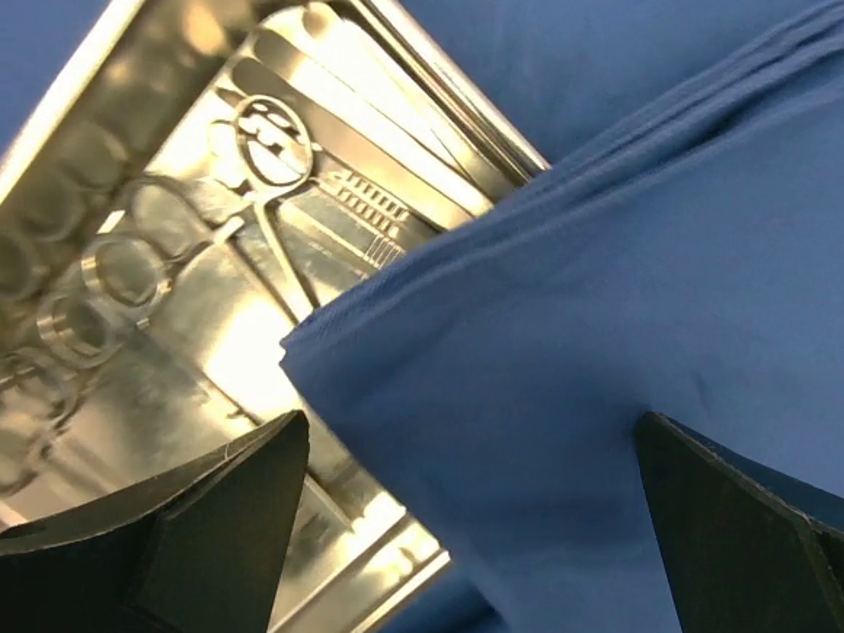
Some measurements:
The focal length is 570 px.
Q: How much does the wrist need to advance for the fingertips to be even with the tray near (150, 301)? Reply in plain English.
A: Along where the gripper points, the separation between its tips and the tray near (150, 301) is 5.7 cm.
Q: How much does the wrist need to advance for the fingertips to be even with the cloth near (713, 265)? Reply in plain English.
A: Along where the gripper points, the separation between its tips and the cloth near (713, 265) is 2.0 cm.
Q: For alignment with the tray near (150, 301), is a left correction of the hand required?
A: Yes
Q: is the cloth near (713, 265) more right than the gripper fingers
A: Yes
